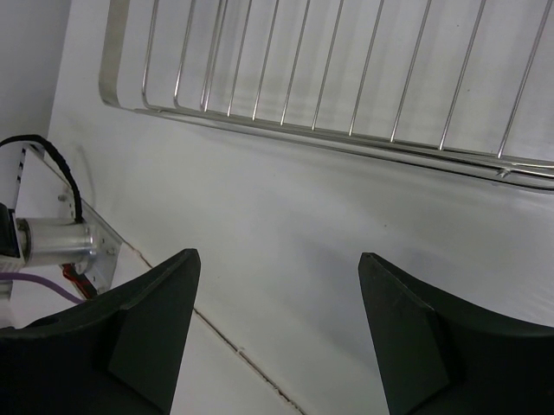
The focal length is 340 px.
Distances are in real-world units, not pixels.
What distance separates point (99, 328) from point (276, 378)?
0.824 feet

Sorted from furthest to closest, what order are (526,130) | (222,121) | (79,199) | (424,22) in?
(79,199) → (222,121) → (424,22) → (526,130)

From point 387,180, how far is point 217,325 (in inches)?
8.45

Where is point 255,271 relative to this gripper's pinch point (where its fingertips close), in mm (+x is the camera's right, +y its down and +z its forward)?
(-22, 32, 157)

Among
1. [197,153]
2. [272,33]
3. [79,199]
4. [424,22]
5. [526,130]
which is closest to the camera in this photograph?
[526,130]

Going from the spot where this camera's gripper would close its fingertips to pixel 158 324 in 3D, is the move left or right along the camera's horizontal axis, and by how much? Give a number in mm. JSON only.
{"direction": "left", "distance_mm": 34}

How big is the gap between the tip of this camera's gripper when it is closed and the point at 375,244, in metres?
0.113

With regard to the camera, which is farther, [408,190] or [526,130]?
[408,190]

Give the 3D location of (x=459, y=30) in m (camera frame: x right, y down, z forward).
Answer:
(0.110, -0.113, 0.210)

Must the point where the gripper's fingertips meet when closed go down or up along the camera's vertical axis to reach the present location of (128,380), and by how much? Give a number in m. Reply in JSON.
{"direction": "down", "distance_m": 0.019}

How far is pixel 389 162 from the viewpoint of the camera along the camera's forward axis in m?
0.235

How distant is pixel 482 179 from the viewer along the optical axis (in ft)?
0.659

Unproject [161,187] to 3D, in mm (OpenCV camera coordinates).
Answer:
(-142, -29, 397)

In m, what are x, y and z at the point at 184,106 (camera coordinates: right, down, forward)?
(-0.108, -0.116, 0.373)

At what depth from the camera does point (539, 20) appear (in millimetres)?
186

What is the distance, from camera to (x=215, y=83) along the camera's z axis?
0.344 meters

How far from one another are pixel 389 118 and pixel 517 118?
75 mm

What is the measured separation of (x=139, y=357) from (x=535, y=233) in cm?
20.2

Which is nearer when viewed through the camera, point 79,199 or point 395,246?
point 395,246

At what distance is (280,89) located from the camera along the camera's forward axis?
0.962ft

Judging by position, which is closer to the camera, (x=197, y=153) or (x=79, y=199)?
(x=197, y=153)

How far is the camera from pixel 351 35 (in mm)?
254

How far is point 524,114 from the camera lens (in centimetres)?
18.9

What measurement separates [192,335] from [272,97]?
250mm

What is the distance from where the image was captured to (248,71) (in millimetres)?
317

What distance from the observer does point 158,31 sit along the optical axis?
408 millimetres

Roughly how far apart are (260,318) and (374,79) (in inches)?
8.47
